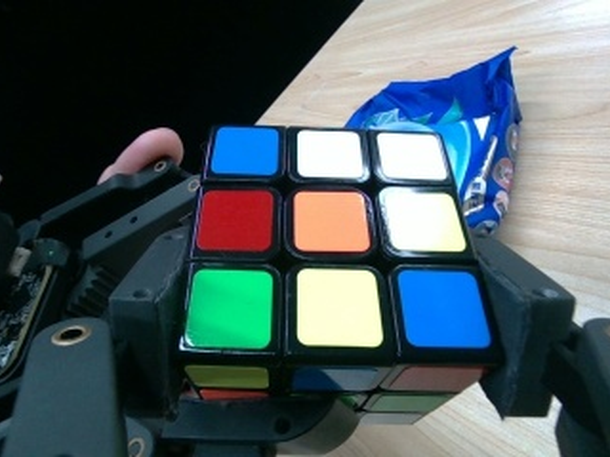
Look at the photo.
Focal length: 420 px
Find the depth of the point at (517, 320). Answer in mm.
Somewhere near 71 millimeters.
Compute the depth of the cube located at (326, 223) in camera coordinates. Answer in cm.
8.5 centimeters from the camera.
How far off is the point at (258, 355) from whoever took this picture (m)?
Approximately 0.069 meters.
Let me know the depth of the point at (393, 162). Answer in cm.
Approximately 9.9 centimeters.
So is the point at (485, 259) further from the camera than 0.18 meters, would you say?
No
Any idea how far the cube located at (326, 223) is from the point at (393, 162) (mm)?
approx 26 millimeters
